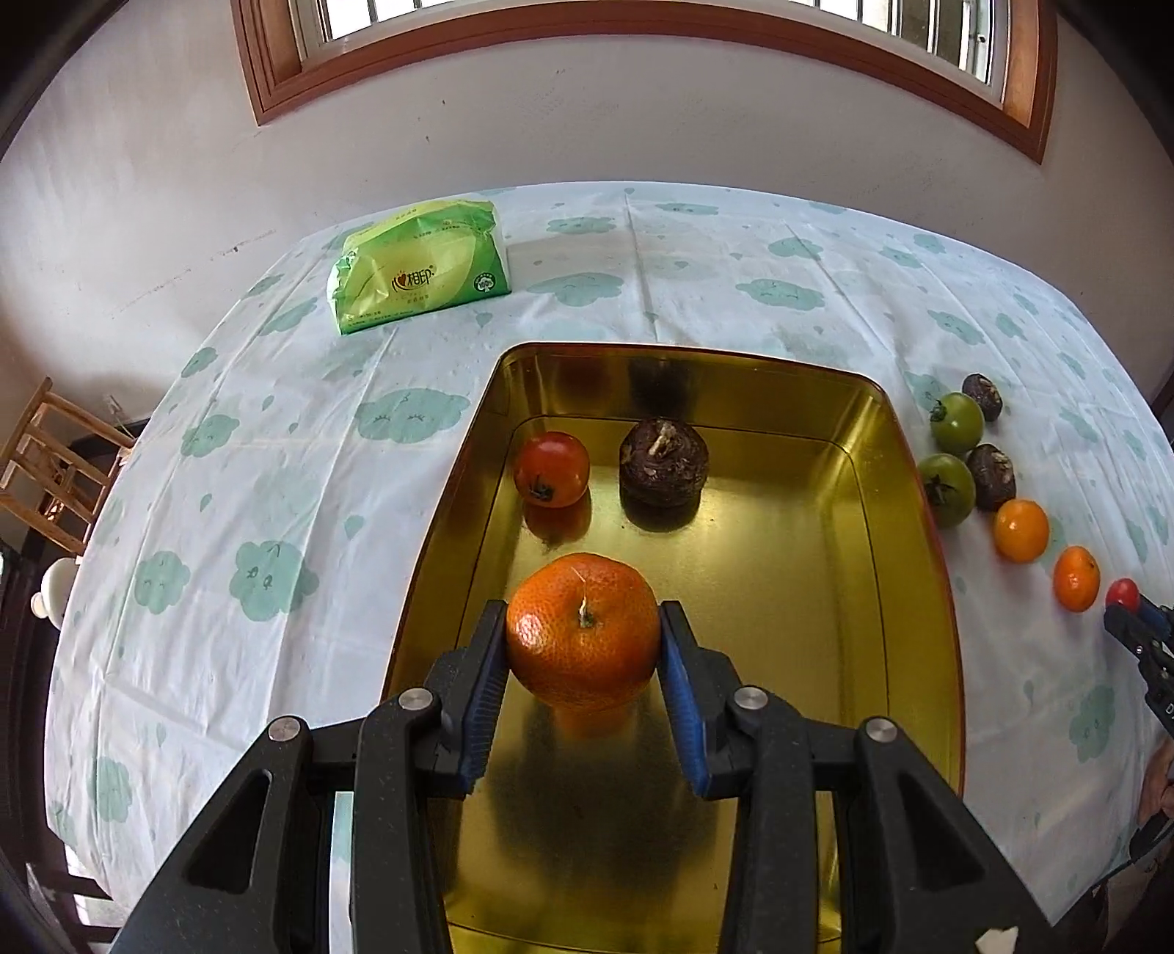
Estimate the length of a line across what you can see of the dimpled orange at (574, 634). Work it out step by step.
Real size ≈ 3.5 cm
Opposite edges: (506, 634), (660, 634)
Size in the image = 660 − 506 = 154 px
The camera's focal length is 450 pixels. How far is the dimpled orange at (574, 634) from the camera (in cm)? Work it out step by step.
Distance from the camera = focal length × real size ÷ size in the image = 450 × 3.5 ÷ 154 = 10.2 cm
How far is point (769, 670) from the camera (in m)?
0.155
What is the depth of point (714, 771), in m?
0.061
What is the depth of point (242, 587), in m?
0.184
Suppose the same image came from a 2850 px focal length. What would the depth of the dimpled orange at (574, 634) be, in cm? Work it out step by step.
Distance from the camera = focal length × real size ÷ size in the image = 2850 × 3.5 ÷ 154 = 64.8 cm
